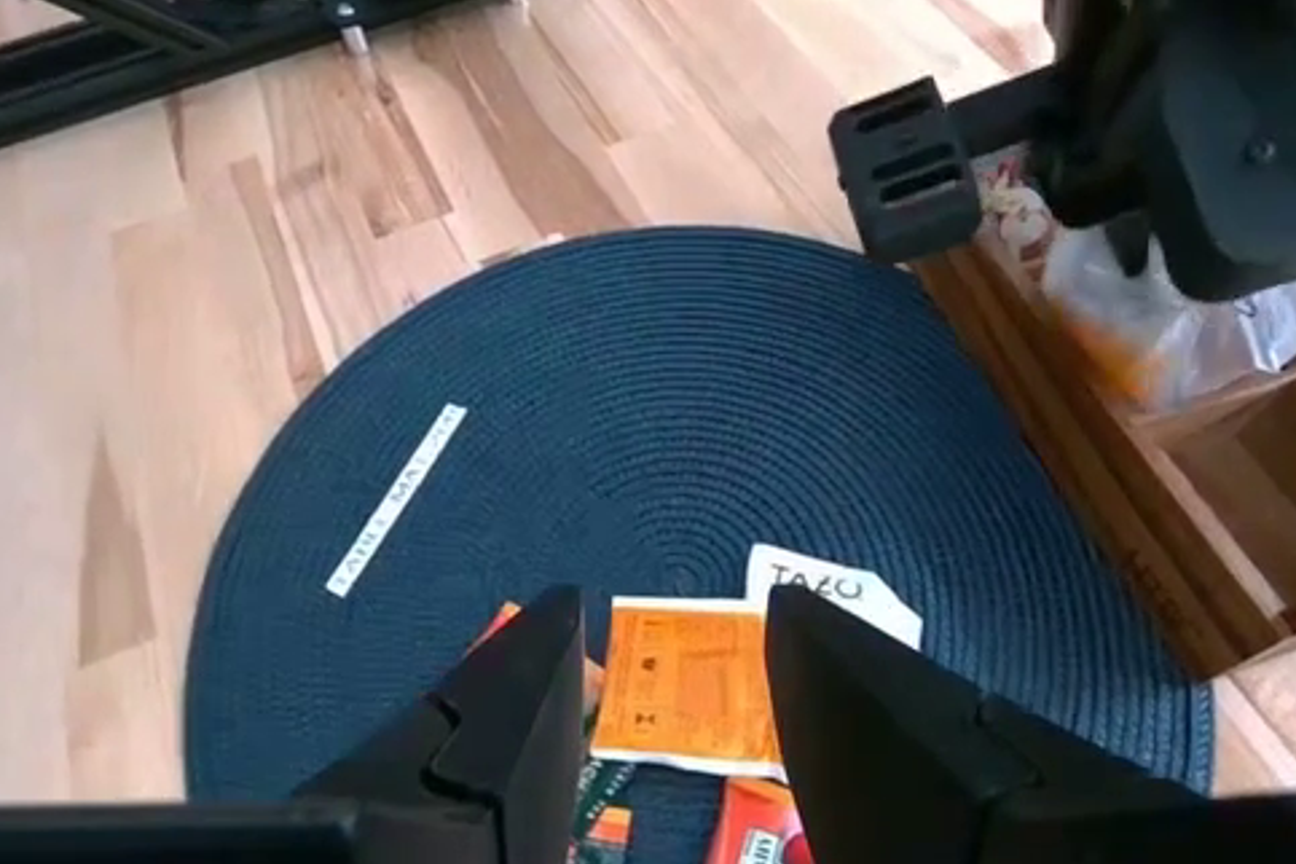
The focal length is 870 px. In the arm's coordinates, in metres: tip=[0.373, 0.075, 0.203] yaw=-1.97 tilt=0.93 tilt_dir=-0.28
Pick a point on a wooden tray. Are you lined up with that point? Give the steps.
Wooden tray: at (1267, 521)
Spot straight below the gripper: (728, 858)
Error right in the picture ≈ 0.206 m
Error up in the picture ≈ 0.112 m
Picture right, in the arm's axes = (cos(yaw), sin(yaw)) = (cos(-1.97), sin(-1.97)) = (-0.389, -0.921)
Picture up, in the arm's axes = (-sin(yaw), cos(yaw)) = (0.921, -0.389)
Move = error right × picture right + error up × picture up = 0.206 × (-0.389, -0.921) + 0.112 × (0.921, -0.389) = (0.023, -0.233) m
Target = tip + move = (0.373, 0.075) + (0.023, -0.233) = (0.396, -0.158) m
Distance to move = √(0.023² + (-0.233)²) = 0.234 m
Lined up (within 0.02 m)? 0.234 ≥ 0.02, so no
